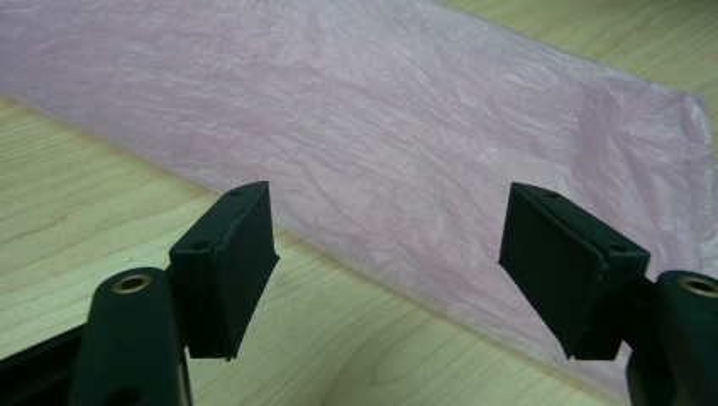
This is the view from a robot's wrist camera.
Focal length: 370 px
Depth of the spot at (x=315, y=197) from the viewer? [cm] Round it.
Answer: approximately 19 cm
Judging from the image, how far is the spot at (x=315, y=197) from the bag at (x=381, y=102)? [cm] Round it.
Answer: approximately 8 cm
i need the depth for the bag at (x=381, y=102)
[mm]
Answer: approximately 232 mm
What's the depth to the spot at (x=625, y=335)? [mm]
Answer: approximately 69 mm
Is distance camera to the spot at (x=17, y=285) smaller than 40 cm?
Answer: yes
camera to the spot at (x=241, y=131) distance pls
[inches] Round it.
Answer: approximately 8 in
